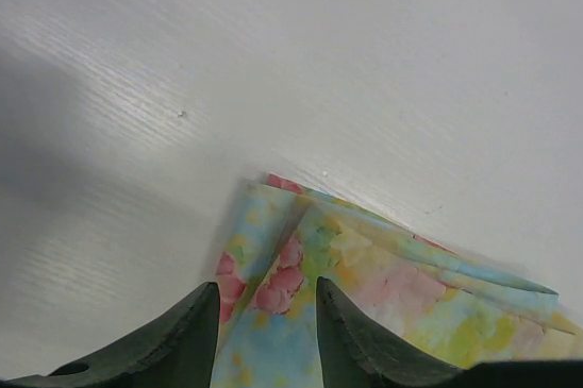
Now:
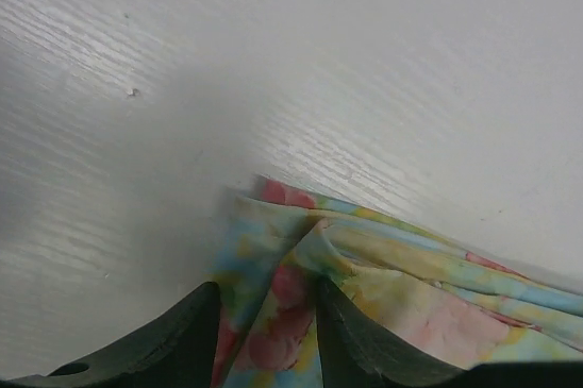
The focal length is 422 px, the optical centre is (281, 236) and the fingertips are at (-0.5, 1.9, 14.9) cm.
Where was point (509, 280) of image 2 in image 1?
[447, 256]
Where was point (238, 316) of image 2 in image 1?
[245, 270]
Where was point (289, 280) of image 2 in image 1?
[286, 245]
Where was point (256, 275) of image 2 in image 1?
[259, 239]
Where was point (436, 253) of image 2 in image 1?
[392, 232]
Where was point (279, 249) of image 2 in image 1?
[276, 219]
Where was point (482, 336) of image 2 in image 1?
[427, 294]
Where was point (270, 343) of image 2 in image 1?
[269, 292]
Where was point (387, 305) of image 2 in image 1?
[361, 268]
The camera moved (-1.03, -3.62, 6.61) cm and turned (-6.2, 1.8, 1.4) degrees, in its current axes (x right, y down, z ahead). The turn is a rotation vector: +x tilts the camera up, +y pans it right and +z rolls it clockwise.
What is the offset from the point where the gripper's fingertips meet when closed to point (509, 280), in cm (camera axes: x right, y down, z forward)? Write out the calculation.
In image 1: (447, 256)
Lens distortion: small
Corrected for the turn = (447, 256) rotated by (6.2, -1.8, -1.4) degrees = (432, 206)
Shift in x = 432 - 509 = -77 px
Pixels from centre = 432 - 281 = 151 px
Depth = (focal length × move right - pixels from centre × move ahead) / shift = (422 × (-1.03) - 151 × 6.61) / (-77) = (-434.66 - 998.11) / (-77) = -1432.77 / (-77) = 18.6 cm
Right of the camera = (x - centre x) × depth / focal length = (509 - 281) × 18.6 / 422 = 10.0 cm
Down from the camera = (y - centre y) × depth / focal length = (280 - 236) × 18.6 / 422 = 1.9 cm
From the fingertips = (right, down, depth) - fingertips = (10.0, 1.9, 18.6) - (-0.5, 1.9, 14.9) = (10.5, 0.0, 3.7) cm
If I closed now, would that point be between the fingertips? no
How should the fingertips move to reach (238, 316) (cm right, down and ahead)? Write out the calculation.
In image 1: (245, 270)
Lens distortion: small
Corrected for the turn = (245, 270) rotated by (6.2, -1.8, -1.4) degrees = (232, 225)
Shift in y = 225 - 316 = -91 px
Pixels from centre = 225 - 236 = -11 px
Depth = (focal length × move down - pixels from centre × move ahead) / shift = (422 × (-3.62) - (-11) × 6.61) / (-91) = (-1527.64 - (-72.71)) / (-91) = -1454.93 / (-91) = 16.0 cm
Right of the camera = (x - centre x) × depth / focal length = (238 - 281) × 16.0 / 422 = -1.6 cm
Down from the camera = (y - centre y) × depth / focal length = (316 - 236) × 16.0 / 422 = 3.0 cm
From the fingertips = (right, down, depth) - fingertips = (-1.6, 3.0, 16.0) - (-0.5, 1.9, 14.9) = (-1.1, 1.1, 1.1) cm
If I closed now, would that point be between the fingertips? maybe
